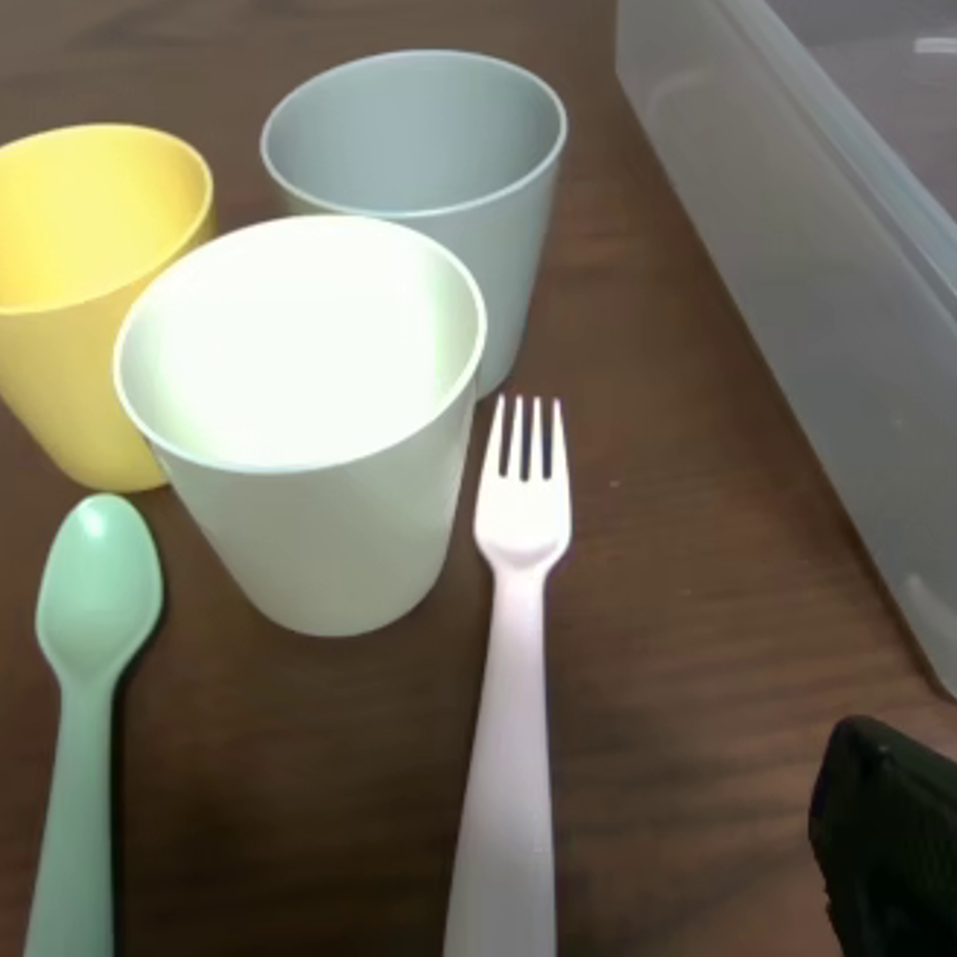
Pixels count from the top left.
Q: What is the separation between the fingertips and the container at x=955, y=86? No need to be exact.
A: 40 centimetres
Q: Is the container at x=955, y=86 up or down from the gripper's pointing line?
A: up
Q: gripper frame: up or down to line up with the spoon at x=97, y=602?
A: down
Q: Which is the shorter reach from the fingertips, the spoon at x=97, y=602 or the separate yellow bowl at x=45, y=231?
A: the spoon
